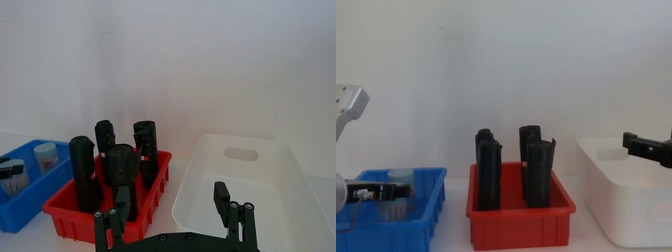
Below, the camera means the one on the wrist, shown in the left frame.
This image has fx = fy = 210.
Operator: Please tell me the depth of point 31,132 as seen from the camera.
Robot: Approximately 0.761 metres.
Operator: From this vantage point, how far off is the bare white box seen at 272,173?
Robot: 0.487 metres or so.
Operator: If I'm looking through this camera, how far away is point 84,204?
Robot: Depth: 0.399 metres.
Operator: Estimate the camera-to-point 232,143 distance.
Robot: Roughly 0.511 metres from the viewpoint.
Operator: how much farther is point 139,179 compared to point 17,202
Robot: Point 139,179 is 0.147 metres farther back.
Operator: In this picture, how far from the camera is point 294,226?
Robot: 0.351 metres.
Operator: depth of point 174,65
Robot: That's 0.527 metres.
